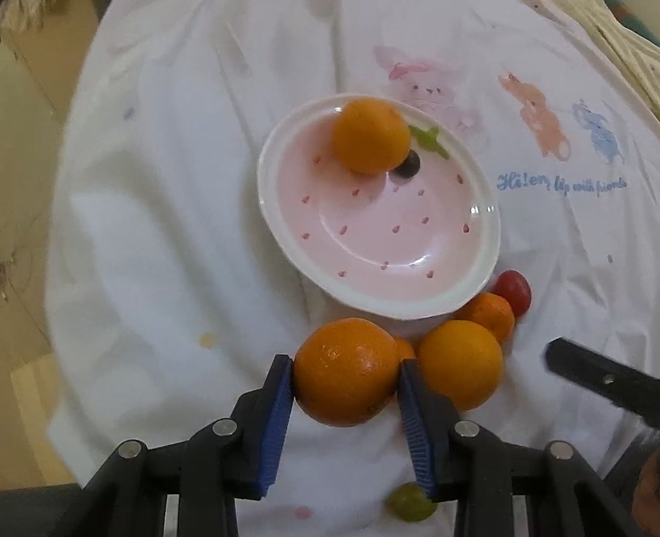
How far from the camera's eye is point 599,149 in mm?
340

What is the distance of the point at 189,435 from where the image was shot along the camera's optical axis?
162 millimetres

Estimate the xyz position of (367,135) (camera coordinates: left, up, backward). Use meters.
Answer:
(-0.026, 0.096, -0.222)

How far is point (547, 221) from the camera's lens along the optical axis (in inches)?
10.83

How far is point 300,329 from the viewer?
20.9cm

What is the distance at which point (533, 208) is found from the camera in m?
0.278

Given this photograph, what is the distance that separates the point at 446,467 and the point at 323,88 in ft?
0.986

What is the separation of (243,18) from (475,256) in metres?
0.343

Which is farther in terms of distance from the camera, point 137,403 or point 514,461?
point 137,403

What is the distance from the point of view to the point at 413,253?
0.822 feet

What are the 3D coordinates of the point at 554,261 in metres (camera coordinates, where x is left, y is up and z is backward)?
(-0.218, 0.010, -0.263)

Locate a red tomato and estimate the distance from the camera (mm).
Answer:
[514, 288], 233 mm

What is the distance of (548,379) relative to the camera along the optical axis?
8.86 inches

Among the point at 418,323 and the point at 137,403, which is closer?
the point at 137,403

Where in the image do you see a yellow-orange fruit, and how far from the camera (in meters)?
(460, 365), 0.184 meters

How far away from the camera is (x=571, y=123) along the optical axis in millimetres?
344

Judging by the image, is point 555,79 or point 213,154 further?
point 555,79

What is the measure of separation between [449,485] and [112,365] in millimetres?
191

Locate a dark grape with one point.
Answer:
(406, 169)

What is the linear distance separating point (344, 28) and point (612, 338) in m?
0.451

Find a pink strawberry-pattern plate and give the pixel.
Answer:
(395,267)

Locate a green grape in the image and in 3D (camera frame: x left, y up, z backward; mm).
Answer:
[410,501], at (-50, -146, -162)
